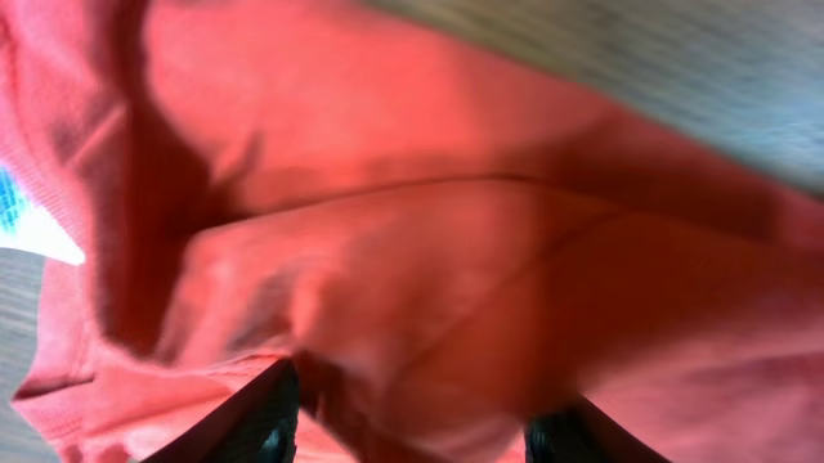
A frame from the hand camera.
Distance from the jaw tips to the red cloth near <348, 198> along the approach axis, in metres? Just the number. 0.028
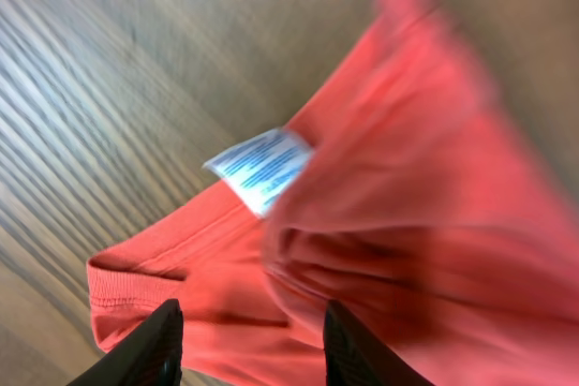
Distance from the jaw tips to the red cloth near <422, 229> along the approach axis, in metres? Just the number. 0.052
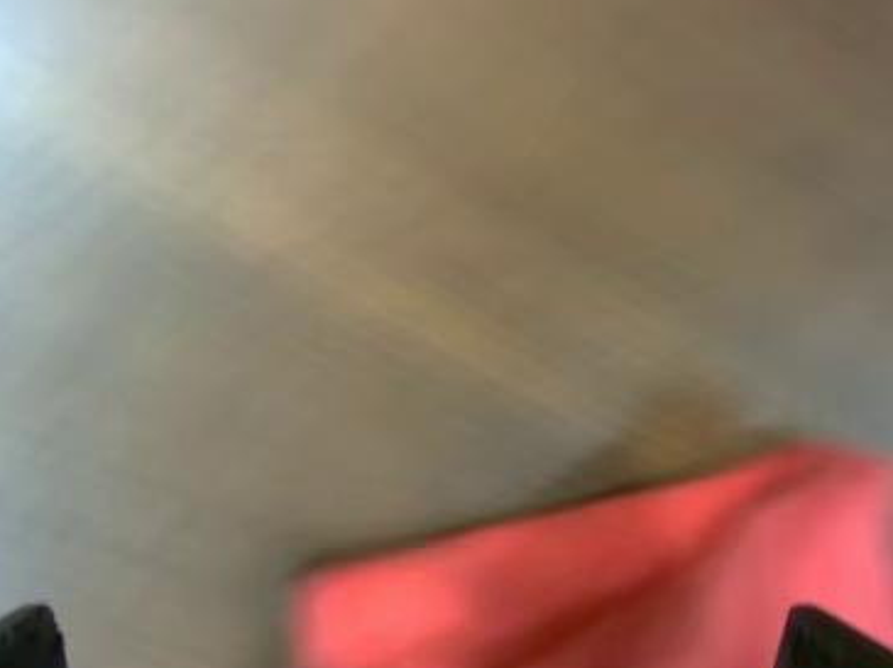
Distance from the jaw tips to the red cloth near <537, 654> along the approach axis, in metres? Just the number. 0.105
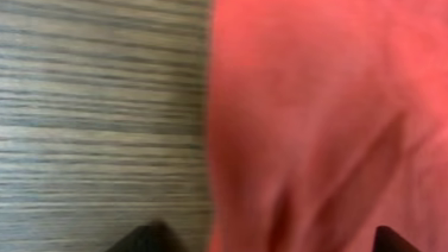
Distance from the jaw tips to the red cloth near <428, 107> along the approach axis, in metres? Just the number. 0.046
